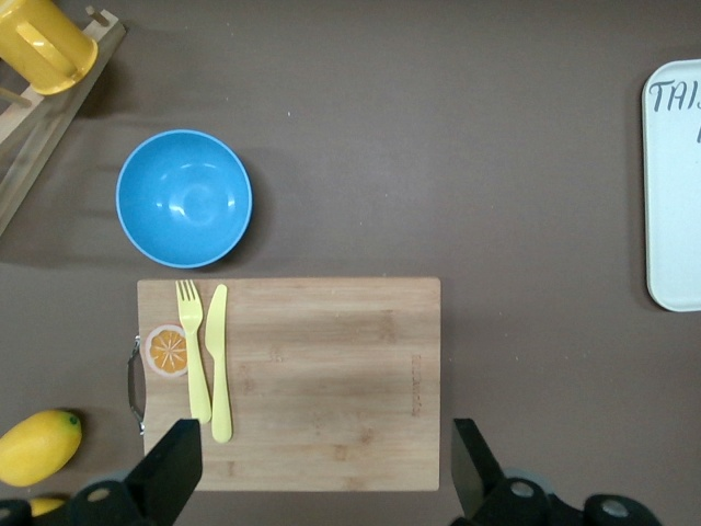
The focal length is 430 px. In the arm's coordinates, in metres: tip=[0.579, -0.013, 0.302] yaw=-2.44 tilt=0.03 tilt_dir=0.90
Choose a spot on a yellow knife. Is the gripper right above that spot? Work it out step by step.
Yellow knife: at (215, 334)
Going straight down, the gripper lands at: (352, 299)
Error right in the image ≈ -0.150 m
Error up in the image ≈ -0.036 m
Image right, in the arm's axes = (cos(yaw), sin(yaw)) = (cos(-2.44), sin(-2.44)) = (-0.764, -0.645)
Image up, in the arm's axes = (-sin(yaw), cos(yaw)) = (0.645, -0.764)
Move = error right × image right + error up × image up = -0.150 × (-0.764, -0.645) + (-0.036) × (0.645, -0.764) = (0.091, 0.124) m
Target = tip + move = (0.579, -0.013) + (0.091, 0.124) = (0.670, 0.111) m
Distance to move = √(0.091² + 0.124²) = 0.154 m
Lined up (within 0.02 m)? 0.154 ≥ 0.02, so no
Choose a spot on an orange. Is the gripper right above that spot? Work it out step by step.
Orange: at (167, 351)
Going straight down, the gripper lands at: (352, 299)
Error right in the image ≈ -0.204 m
Error up in the image ≈ -0.054 m
Image right, in the arm's axes = (cos(yaw), sin(yaw)) = (cos(-2.44), sin(-2.44)) = (-0.764, -0.645)
Image up, in the arm's axes = (-sin(yaw), cos(yaw)) = (0.645, -0.764)
Move = error right × image right + error up × image up = -0.204 × (-0.764, -0.645) + (-0.054) × (0.645, -0.764) = (0.121, 0.173) m
Target = tip + move = (0.579, -0.013) + (0.121, 0.173) = (0.700, 0.160) m
Distance to move = √(0.121² + 0.173²) = 0.211 m
Lined up (within 0.02 m)? 0.211 ≥ 0.02, so no
